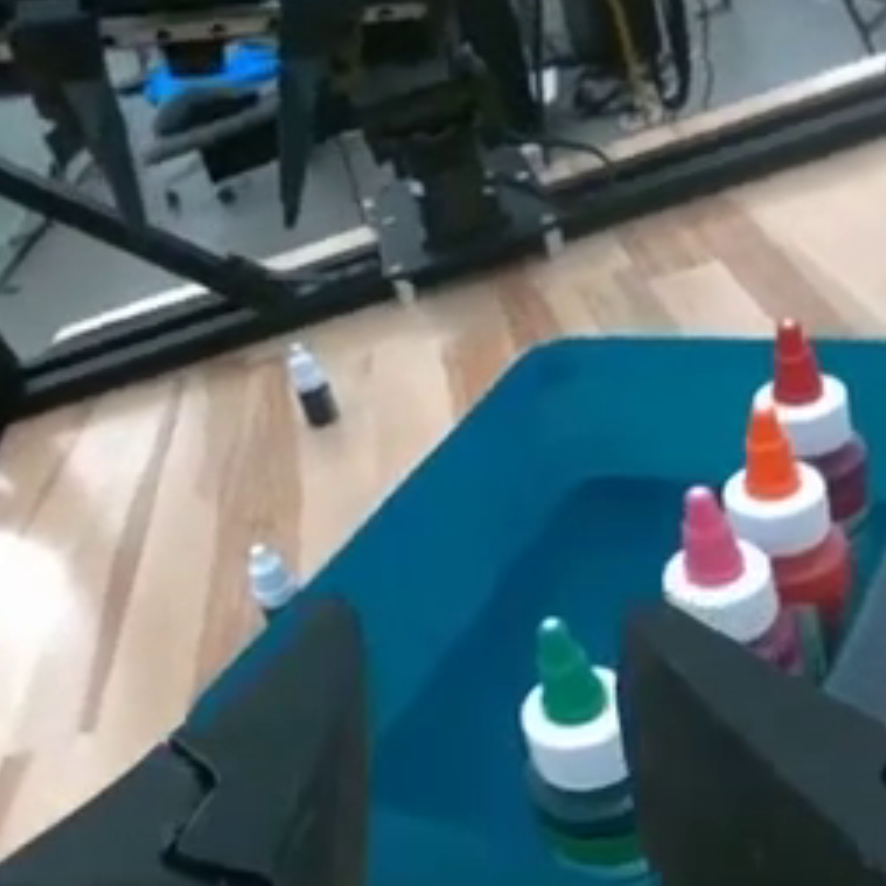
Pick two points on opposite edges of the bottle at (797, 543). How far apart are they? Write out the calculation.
Real span ≈ 6.0 cm
Edge pixels: (746, 445), (842, 628)
Span in pixels = √((842 - 746)² + (628 - 445)²) = 207 px
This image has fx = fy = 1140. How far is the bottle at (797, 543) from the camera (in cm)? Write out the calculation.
Distance = focal length × real span / span in pixels = 1140 × 6.0 / 207 = 33.0 cm
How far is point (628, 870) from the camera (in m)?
0.270
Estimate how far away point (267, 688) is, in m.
0.085
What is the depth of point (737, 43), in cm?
358.9
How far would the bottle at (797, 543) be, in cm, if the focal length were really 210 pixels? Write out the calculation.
Distance = focal length × real span / span in pixels = 210 × 6.0 / 207 = 6.1 cm
